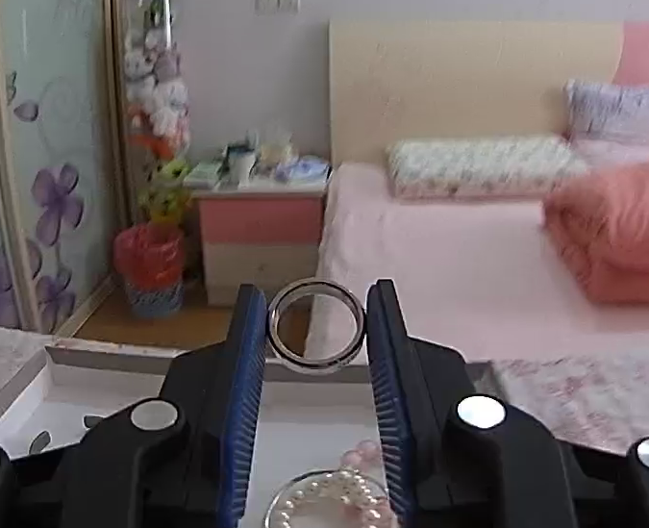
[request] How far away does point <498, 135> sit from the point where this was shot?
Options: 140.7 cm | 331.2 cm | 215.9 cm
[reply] 215.9 cm
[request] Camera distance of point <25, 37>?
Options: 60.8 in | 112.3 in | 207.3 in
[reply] 60.8 in
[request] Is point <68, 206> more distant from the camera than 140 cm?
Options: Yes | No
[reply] Yes
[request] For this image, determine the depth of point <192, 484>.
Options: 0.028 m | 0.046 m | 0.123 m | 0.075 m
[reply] 0.075 m
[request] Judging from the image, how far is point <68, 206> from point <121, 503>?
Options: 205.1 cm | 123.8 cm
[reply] 205.1 cm
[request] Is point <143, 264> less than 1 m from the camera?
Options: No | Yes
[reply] No
